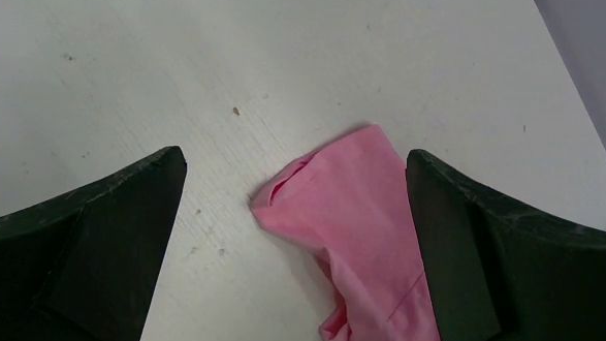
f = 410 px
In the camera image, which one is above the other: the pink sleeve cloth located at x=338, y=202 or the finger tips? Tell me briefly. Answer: The finger tips appear above the pink sleeve cloth located at x=338, y=202 in the camera image.
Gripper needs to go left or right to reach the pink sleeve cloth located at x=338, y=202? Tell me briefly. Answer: It's right for the pink sleeve cloth.
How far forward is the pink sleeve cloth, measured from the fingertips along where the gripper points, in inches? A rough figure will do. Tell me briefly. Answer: 3 in ahead.
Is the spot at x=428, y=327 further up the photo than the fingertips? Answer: No.
